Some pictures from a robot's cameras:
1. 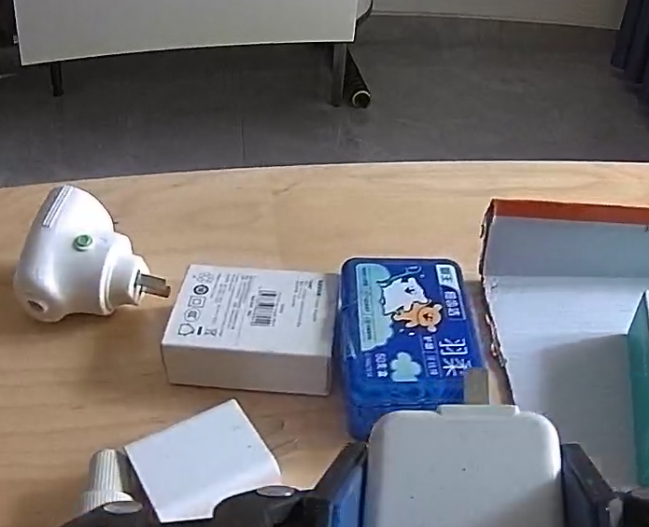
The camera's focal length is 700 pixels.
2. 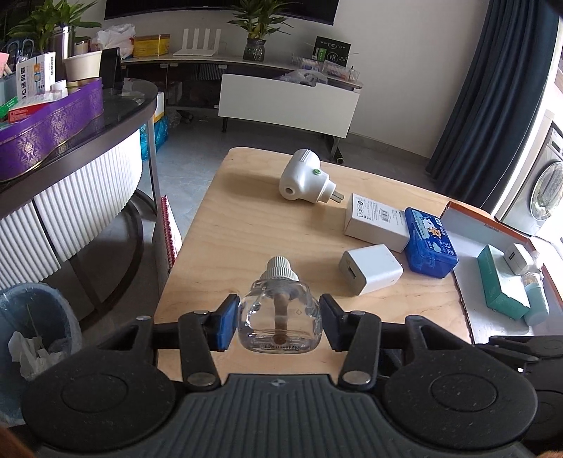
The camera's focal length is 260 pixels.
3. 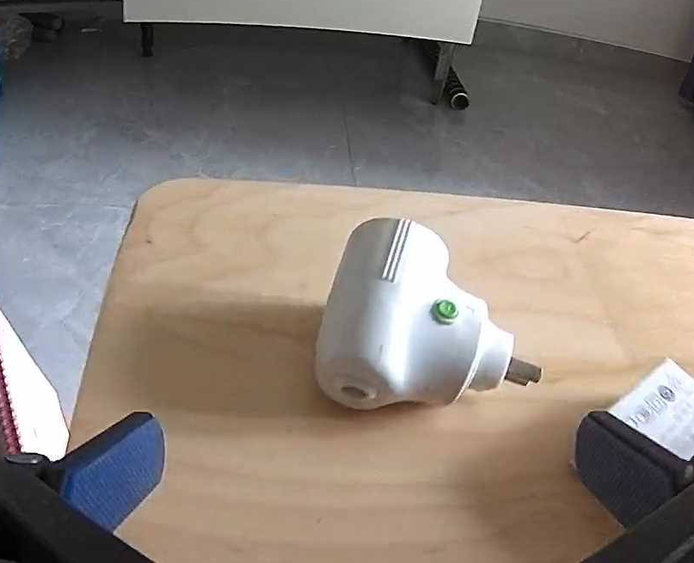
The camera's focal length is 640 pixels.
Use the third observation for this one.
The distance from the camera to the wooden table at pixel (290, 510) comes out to 20 cm.
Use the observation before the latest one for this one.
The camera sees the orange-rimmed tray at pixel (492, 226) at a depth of 33 cm.
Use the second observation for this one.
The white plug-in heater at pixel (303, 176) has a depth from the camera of 30 cm.
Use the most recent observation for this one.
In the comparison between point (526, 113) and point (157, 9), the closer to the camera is point (157, 9).
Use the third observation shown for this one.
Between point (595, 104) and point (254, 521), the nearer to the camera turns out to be point (254, 521).
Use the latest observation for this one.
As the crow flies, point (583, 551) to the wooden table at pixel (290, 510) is 10 cm.
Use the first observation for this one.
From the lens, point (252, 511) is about 10 cm away.
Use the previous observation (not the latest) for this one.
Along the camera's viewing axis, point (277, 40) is 115 cm out.
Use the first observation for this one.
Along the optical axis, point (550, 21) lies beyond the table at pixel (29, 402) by 135 cm.
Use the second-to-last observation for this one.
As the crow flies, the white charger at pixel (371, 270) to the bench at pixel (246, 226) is 14 cm.
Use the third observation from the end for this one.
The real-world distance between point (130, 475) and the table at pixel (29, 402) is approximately 8 cm.
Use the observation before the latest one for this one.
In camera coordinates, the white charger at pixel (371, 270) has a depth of 23 cm.
